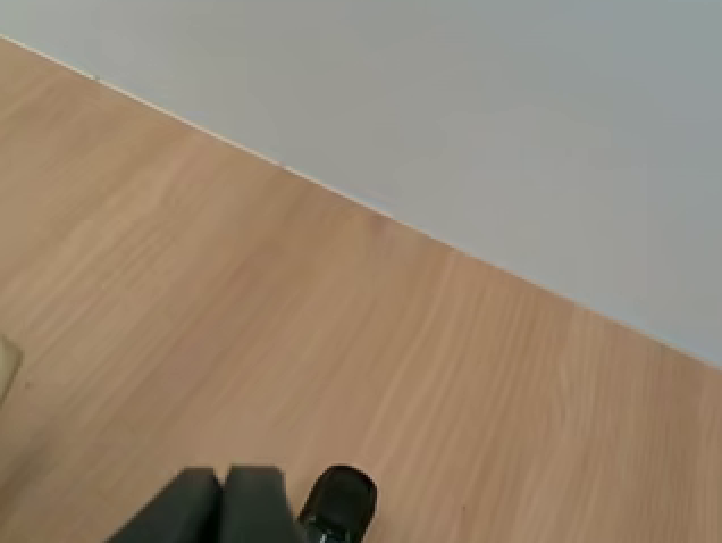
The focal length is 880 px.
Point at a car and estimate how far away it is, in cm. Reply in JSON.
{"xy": [337, 514], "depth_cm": 35.6}
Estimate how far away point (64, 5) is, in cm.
55.9
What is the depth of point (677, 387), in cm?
50.3
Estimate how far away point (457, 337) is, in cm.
48.6
